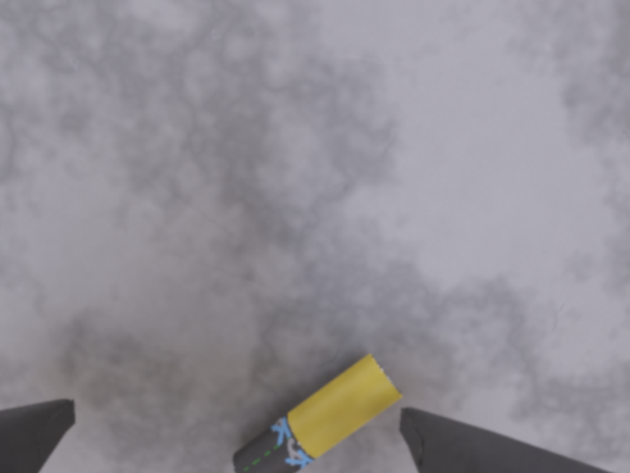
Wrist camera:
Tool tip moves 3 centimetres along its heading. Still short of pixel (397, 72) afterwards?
no
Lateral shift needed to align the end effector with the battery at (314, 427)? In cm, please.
right 2.0 centimetres
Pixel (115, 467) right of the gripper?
no
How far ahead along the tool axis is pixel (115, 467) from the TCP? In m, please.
about 0.016 metres
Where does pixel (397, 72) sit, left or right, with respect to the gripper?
right
